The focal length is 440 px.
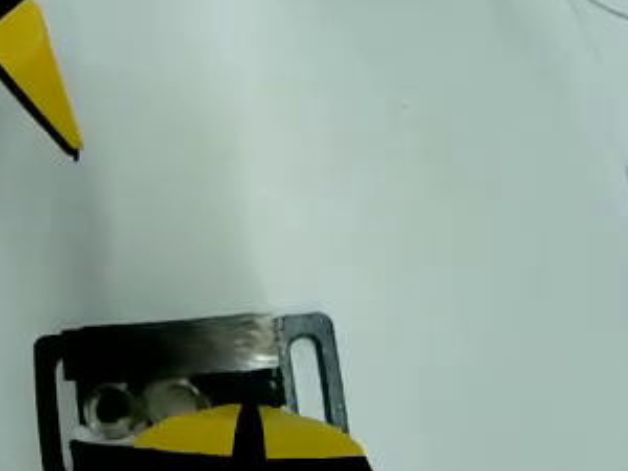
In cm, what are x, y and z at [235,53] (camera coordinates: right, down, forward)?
(-4.4, -10.7, 24.3)

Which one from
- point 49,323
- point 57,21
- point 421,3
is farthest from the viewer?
point 421,3

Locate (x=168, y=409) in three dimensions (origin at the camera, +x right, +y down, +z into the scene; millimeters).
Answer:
(-46, 58, 133)

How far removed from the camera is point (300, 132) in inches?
9.11

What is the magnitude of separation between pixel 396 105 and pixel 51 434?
248mm

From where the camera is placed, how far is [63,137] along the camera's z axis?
4.24 inches

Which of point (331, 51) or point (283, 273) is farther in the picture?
point (331, 51)

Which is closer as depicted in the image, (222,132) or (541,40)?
(222,132)

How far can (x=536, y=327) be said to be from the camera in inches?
8.60

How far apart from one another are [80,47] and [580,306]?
341 millimetres

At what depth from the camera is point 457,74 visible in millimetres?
267

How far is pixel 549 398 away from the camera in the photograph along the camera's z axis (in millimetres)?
207

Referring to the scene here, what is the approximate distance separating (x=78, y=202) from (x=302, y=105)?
13.0 centimetres

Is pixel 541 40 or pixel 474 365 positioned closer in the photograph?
pixel 474 365

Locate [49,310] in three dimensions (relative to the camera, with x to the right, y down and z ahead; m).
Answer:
(-0.121, 0.038, 0.178)

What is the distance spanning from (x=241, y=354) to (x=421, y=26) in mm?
246

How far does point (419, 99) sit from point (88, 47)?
0.675ft

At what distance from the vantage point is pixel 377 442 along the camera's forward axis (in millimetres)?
187

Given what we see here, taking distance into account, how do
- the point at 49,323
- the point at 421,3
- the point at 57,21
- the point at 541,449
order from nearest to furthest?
the point at 49,323
the point at 541,449
the point at 57,21
the point at 421,3

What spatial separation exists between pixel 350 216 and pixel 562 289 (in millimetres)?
134

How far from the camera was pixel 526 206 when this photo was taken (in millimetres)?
242

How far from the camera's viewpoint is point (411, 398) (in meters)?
0.20

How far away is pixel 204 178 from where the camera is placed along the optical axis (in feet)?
0.70
